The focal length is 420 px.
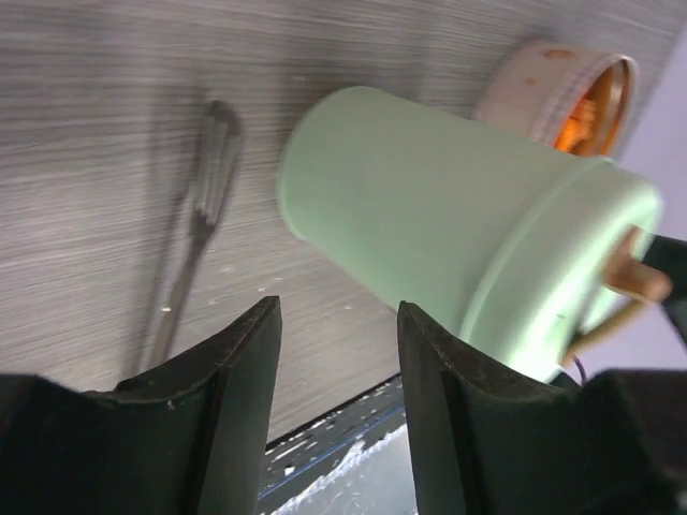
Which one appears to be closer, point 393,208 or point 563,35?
point 393,208

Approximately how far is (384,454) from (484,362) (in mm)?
535

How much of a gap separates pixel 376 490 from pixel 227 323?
1.555 ft

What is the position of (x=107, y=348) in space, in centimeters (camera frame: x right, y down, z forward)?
(-12.7, 4.8, 22.5)

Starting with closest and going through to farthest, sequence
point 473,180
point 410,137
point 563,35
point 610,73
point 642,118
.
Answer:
point 473,180 → point 410,137 → point 610,73 → point 563,35 → point 642,118

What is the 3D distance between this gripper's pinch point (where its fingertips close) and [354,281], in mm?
189

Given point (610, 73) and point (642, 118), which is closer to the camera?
point (610, 73)

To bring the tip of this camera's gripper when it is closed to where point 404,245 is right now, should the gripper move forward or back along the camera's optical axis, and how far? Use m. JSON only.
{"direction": "forward", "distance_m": 0.026}

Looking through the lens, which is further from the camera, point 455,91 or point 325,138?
point 455,91

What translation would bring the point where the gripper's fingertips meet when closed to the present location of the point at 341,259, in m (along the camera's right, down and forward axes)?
(0.001, -0.017, 0.071)

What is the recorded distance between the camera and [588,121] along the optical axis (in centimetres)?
37.1

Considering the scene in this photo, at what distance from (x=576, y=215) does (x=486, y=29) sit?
0.214 m

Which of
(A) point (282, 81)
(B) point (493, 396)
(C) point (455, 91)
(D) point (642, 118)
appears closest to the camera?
(B) point (493, 396)

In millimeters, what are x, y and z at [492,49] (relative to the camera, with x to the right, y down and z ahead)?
(110, -155, 309)

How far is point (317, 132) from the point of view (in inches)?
8.83

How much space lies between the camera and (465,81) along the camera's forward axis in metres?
0.306

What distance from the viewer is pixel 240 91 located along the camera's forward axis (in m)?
0.204

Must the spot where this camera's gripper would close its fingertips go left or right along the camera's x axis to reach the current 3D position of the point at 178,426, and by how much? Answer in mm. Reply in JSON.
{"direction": "left", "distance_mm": 20}

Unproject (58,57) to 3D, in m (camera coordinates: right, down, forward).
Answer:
(-0.105, -0.075, 0.154)

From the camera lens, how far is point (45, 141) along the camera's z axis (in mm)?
163

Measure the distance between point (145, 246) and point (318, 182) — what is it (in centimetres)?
9.3

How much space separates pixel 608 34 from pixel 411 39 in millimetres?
279

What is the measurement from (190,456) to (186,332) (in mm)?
206

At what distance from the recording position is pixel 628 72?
1.075ft

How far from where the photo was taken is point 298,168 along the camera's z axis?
0.230 meters

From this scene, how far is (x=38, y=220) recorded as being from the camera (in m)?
0.175

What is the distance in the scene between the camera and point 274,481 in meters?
0.410
